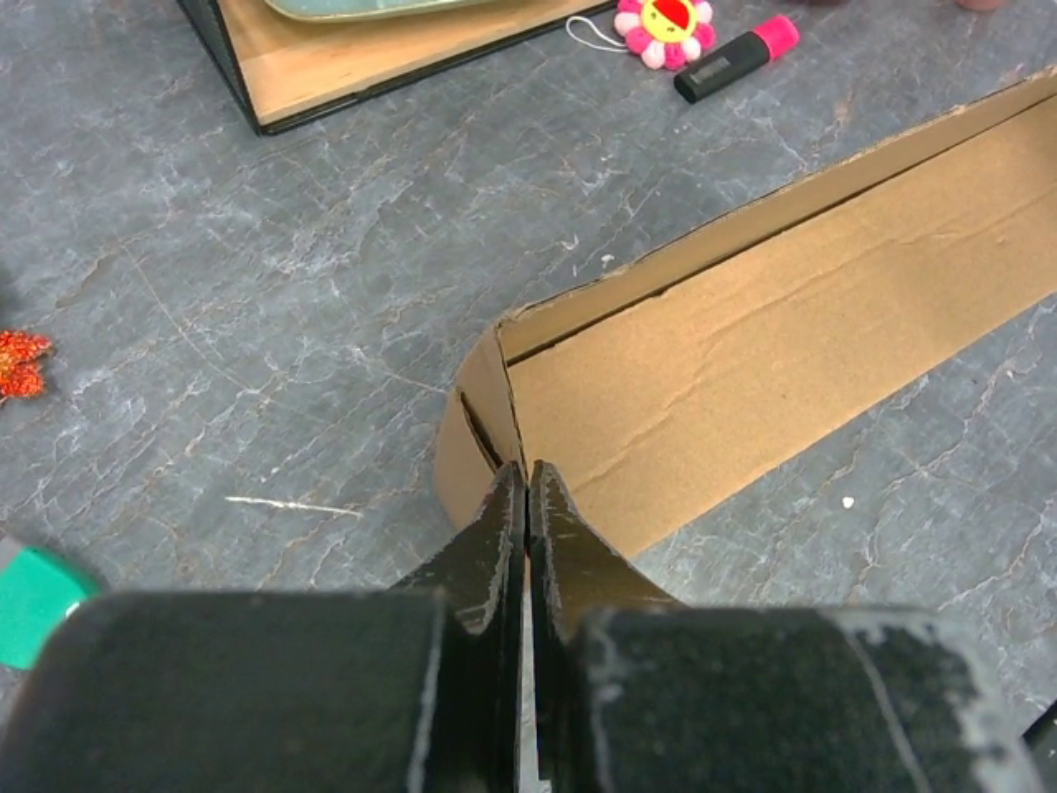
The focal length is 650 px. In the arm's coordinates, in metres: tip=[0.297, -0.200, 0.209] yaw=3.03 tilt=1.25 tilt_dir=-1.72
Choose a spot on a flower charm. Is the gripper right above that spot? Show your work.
Flower charm: at (669, 33)
Where the gripper would land: (484, 571)
Error right in the picture ≈ 0.116 m
Error up in the picture ≈ 0.362 m
Picture right, in the arm's axes = (cos(yaw), sin(yaw)) = (cos(3.03), sin(3.03)) = (-0.994, 0.111)
Picture up, in the arm's axes = (-sin(yaw), cos(yaw)) = (-0.111, -0.994)
Move = error right × picture right + error up × picture up = 0.116 × (-0.994, 0.111) + 0.362 × (-0.111, -0.994) = (-0.155, -0.347) m
New position = tip + move = (0.297, -0.200) + (-0.155, -0.347) = (0.142, -0.547) m
Length of the move = √((-0.155)² + (-0.347)²) = 0.380 m
Lined up (within 0.02 m)? 0.380 ≥ 0.02, so no
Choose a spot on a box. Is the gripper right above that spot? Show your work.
Box: at (666, 380)
Where the gripper would land: (484, 571)
Error right in the picture ≈ 0.043 m
Error up in the picture ≈ 0.037 m
Picture right, in the arm's axes = (cos(yaw), sin(yaw)) = (cos(3.03), sin(3.03)) = (-0.994, 0.111)
Picture up, in the arm's axes = (-sin(yaw), cos(yaw)) = (-0.111, -0.994)
Move = error right × picture right + error up × picture up = 0.043 × (-0.994, 0.111) + 0.037 × (-0.111, -0.994) = (-0.047, -0.032) m
New position = tip + move = (0.297, -0.200) + (-0.047, -0.032) = (0.250, -0.232) m
Length of the move = √((-0.047)² + (-0.032)²) = 0.057 m
Lined up (within 0.02 m)? 0.057 ≥ 0.02, so no
